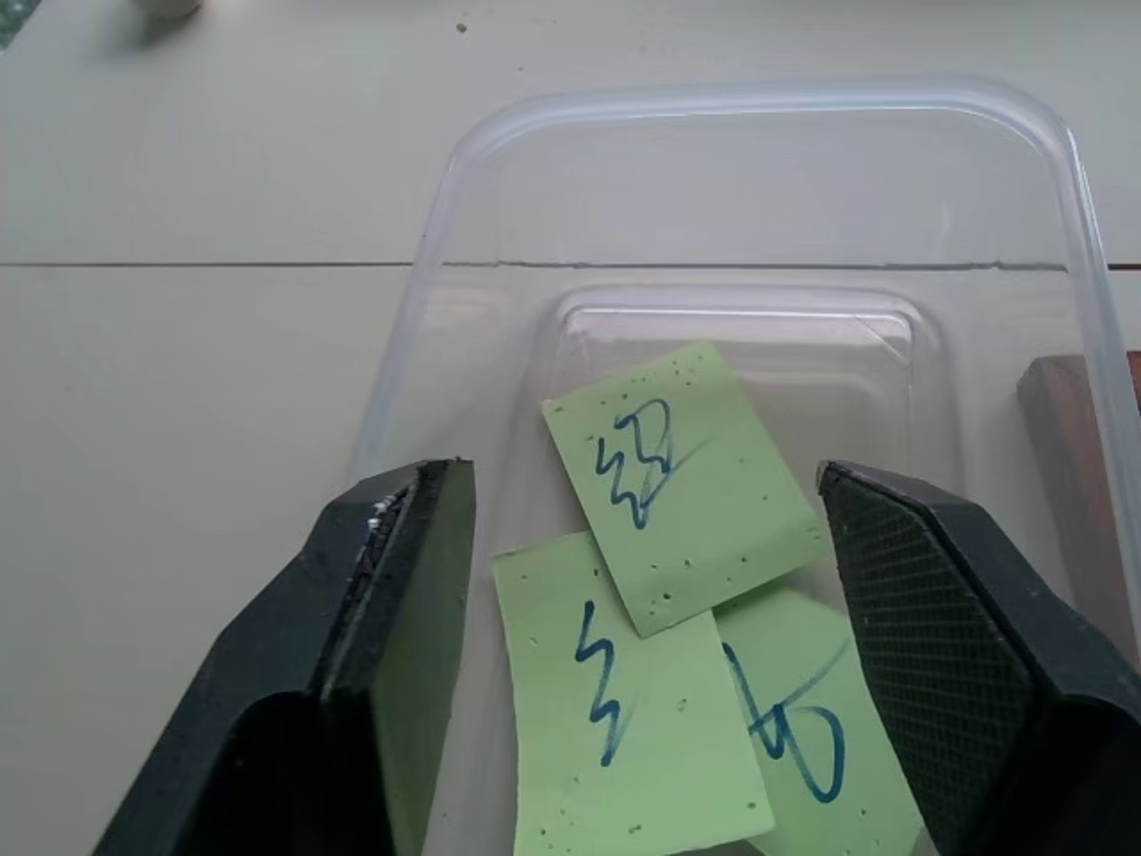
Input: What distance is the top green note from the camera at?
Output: The camera is separated from the top green note by 6.8 inches.
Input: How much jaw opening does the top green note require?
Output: In reality, the top green note is 1.9 inches wide.
